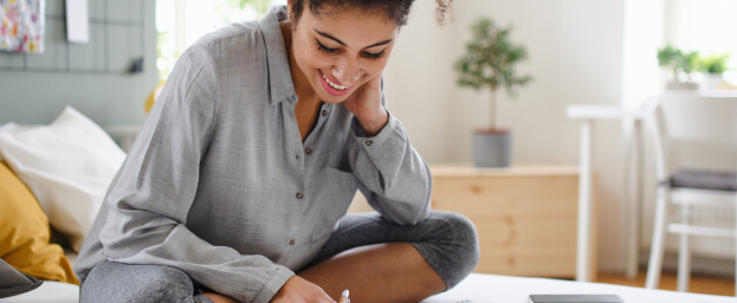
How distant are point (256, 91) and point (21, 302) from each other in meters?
0.55

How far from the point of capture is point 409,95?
11.8 feet

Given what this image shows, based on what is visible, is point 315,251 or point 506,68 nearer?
point 315,251

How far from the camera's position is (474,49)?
3.27 metres

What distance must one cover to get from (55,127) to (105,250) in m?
0.91

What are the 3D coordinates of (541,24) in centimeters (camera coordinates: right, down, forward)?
(79, -58, 357)

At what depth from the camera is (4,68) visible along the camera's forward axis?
1.92 metres

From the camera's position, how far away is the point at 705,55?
3500 mm

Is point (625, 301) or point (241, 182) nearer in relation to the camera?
point (241, 182)

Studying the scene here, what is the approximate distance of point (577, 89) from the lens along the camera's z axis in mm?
3517

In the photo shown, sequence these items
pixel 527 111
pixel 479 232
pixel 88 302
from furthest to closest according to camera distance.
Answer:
pixel 527 111 → pixel 479 232 → pixel 88 302

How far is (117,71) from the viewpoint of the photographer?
224cm

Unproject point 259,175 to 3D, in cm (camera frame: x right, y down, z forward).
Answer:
(-17, 4, 117)

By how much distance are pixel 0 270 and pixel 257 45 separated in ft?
1.75

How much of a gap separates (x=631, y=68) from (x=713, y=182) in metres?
0.88

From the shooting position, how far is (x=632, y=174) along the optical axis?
3.39 meters

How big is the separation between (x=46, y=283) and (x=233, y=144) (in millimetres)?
585

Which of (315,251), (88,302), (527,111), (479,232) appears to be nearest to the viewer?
(88,302)

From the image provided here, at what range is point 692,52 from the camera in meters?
3.07

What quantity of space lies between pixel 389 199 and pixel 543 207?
6.19ft

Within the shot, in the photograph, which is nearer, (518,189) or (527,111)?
(518,189)

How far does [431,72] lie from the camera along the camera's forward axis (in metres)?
3.69

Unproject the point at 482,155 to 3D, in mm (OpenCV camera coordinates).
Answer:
(472, 17, 3239)
